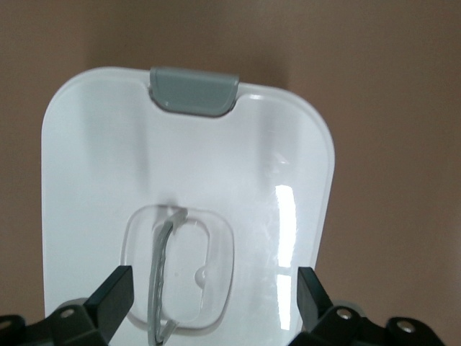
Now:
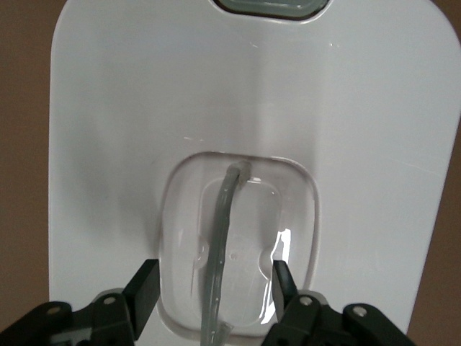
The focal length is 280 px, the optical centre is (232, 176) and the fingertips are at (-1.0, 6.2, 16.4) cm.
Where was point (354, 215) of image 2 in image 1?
[260, 247]
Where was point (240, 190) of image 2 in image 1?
[179, 230]
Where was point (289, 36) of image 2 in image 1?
[209, 129]
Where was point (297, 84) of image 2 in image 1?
[216, 161]
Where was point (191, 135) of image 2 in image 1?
[144, 193]
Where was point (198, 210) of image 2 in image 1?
[150, 243]
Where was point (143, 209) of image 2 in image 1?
[111, 242]
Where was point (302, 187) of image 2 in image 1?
[222, 228]
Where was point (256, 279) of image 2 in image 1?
[193, 289]
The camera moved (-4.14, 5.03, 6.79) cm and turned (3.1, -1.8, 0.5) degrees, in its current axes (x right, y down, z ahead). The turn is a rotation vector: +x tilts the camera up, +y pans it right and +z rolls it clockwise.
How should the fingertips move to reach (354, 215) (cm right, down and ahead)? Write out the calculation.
Same point in image 1: (260, 247)
Lens distortion: small
Corrected for the turn = (260, 247) rotated by (-3.1, 1.8, -0.5) degrees = (270, 263)
Parallax in x = 270 - 354 = -84 px
Pixels from centre = 270 - 232 = 38 px
Depth = (focal length · move right - pixels from centre · move ahead) / parallax = (280 · (-4.14) - 38 · 6.79) / (-84) = (-1159.2 - 258.02) / (-84) = -1417.22 / (-84) = 16.9 cm
Right of the camera = (x - centre x) · depth / focal length = (354 - 232) · 16.9 / 280 = 7.4 cm
Down from the camera = (y - centre y) · depth / focal length = (215 - 176) · 16.9 / 280 = 2.4 cm
Offset = (right, down, depth) - fingertips = (7.4, 2.4, 16.9) - (-1.0, 6.2, 16.4) = (8.4, -3.8, 0.5) cm
Would the fingertips close on that exact spot? no
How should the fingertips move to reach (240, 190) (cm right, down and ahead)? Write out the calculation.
Same point in image 1: (179, 230)
Lens distortion: small
Corrected for the turn = (179, 230) rotated by (-3.1, 1.8, -0.5) degrees = (188, 246)
Parallax in y = 246 - 190 = 56 px
Pixels from centre = 246 - 176 = 70 px
Depth = (focal length · move down - pixels from centre · move ahead) / parallax = (280 · 5.03 - 70 · 6.79) / 56 = (1408.4 - 475.3) / 56 = 933.1 / 56 = 16.7 cm
Right of the camera = (x - centre x) · depth / focal length = (240 - 232) · 16.7 / 280 = 0.5 cm
Down from the camera = (y - centre y) · depth / focal length = (190 - 176) · 16.7 / 280 = 0.8 cm
Offset = (right, down, depth) - fingertips = (0.5, 0.8, 16.7) - (-1.0, 6.2, 16.4) = (1.5, -5.4, 0.3) cm
Would the fingertips close on that exact spot? no
